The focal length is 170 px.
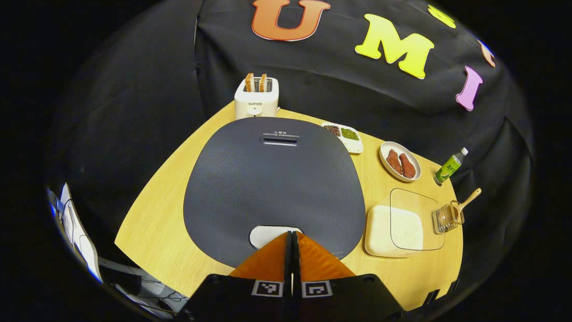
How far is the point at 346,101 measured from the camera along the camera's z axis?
0.63 metres

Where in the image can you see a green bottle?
(450, 166)

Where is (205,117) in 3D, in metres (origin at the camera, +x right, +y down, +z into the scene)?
(-0.458, -0.279, 0.819)

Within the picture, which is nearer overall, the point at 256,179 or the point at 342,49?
the point at 256,179

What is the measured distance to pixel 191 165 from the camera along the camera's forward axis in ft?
1.28

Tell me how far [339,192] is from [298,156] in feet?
0.22

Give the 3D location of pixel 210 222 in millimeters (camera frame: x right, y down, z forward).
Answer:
(-73, 65, 134)

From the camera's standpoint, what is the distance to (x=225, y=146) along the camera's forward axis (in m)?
0.19

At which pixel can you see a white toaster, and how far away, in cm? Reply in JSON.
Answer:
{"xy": [256, 97], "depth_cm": 37.5}

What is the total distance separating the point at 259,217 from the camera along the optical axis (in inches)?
5.66

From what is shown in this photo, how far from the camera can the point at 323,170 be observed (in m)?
0.18

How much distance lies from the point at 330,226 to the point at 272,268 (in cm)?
7.9

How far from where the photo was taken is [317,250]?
10.5 cm

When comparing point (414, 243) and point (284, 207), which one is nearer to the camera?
point (284, 207)

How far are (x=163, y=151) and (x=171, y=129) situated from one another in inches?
5.25

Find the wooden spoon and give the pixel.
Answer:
(466, 200)

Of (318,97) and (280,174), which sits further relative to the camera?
(318,97)

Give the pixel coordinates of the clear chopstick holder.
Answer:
(448, 218)

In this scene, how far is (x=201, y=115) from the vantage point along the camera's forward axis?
785 millimetres

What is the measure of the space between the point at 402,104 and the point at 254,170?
731 mm

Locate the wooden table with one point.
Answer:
(165, 234)

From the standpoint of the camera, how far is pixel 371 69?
0.50 m

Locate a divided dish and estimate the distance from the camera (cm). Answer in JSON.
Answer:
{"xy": [344, 136], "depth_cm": 53.8}
